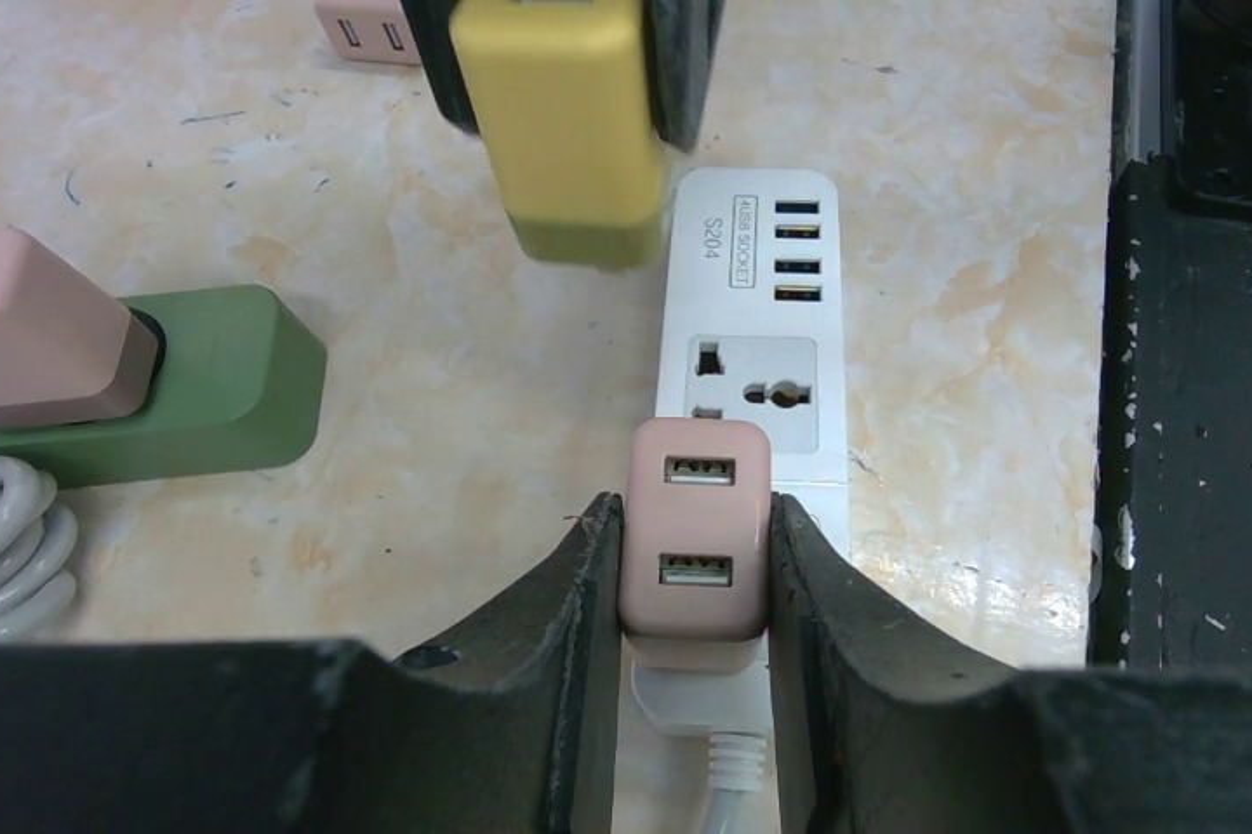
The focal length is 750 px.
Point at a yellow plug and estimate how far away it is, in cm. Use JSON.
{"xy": [548, 52], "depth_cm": 9.7}
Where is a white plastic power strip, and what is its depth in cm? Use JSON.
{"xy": [753, 294], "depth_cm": 20.7}
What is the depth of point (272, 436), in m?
0.208
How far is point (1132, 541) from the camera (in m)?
0.203
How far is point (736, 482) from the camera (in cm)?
13.3
